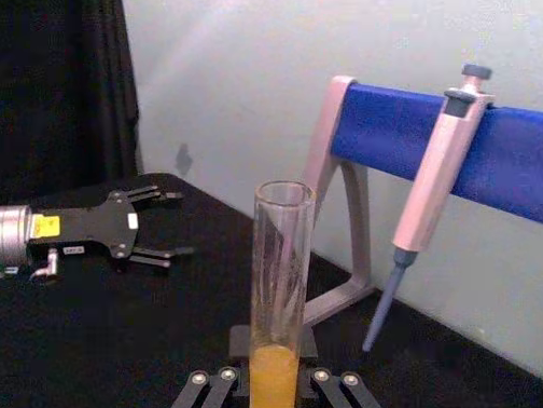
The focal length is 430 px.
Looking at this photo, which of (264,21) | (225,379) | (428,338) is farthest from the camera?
(264,21)

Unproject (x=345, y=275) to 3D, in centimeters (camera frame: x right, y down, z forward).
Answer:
(10.0, 9.8, 58.4)

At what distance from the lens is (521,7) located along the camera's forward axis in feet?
1.206

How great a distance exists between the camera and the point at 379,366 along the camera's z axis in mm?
435

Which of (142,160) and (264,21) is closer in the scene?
(264,21)

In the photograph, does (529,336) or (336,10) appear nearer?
(529,336)

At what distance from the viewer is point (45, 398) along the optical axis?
375mm

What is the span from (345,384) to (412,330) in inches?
15.40

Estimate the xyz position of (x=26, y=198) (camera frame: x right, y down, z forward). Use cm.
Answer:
(-54.1, -1.3, 90.8)

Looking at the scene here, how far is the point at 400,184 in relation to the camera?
19.88 inches

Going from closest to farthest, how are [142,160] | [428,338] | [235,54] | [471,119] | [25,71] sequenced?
[471,119] < [428,338] < [235,54] < [25,71] < [142,160]

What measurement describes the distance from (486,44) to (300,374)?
1.236 ft

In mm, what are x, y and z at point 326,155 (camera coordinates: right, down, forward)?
(52, -46, 406)

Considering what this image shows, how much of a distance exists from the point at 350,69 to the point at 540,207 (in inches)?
11.82

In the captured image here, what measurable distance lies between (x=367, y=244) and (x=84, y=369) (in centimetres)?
33.9

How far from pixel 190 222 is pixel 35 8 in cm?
55.1

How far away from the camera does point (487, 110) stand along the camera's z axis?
303 millimetres

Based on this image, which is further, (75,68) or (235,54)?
(75,68)

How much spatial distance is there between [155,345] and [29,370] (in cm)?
12.3

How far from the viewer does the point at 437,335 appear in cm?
48.1

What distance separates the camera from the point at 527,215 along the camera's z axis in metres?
0.286

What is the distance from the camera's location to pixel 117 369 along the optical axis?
0.412 meters

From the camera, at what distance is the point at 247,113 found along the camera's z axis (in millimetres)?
689
